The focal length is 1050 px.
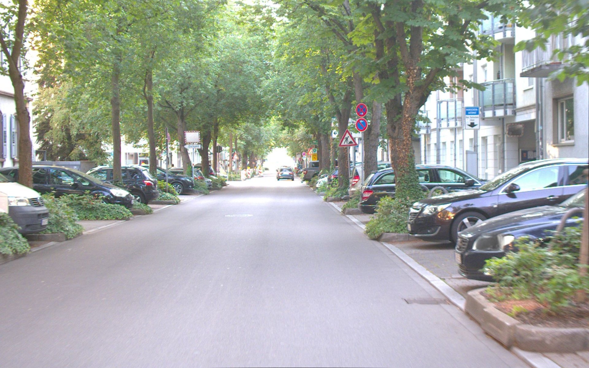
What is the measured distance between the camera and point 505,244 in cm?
1176

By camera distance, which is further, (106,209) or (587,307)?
(106,209)

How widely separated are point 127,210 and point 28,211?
36.9 ft

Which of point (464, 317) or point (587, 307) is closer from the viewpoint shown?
point (587, 307)

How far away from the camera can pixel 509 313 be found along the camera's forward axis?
31.7 feet

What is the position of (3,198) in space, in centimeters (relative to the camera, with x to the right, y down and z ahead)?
(-549, 35, 1998)

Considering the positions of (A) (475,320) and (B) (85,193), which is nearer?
(A) (475,320)

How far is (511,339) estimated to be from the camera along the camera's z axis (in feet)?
28.6

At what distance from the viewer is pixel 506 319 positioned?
9.17 meters

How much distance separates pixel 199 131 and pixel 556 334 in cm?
5390

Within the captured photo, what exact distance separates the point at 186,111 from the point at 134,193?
28.7 meters

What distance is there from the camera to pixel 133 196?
3241cm

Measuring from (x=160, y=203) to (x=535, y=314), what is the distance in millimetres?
27914

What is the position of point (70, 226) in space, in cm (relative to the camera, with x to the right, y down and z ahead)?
(-476, 99, 2250)

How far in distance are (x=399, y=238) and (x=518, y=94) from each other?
19.6 meters

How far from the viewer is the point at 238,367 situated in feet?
26.4

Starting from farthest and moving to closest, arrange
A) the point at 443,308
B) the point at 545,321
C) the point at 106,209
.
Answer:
the point at 106,209
the point at 443,308
the point at 545,321

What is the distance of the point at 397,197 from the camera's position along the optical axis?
21.8 metres

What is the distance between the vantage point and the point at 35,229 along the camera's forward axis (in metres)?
20.2

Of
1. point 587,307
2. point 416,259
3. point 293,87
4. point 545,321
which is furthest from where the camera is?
point 293,87

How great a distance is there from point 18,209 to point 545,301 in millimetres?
13378

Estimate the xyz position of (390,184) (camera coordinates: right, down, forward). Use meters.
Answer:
(2.53, 0.10, 27.14)

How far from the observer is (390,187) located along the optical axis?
27.1m
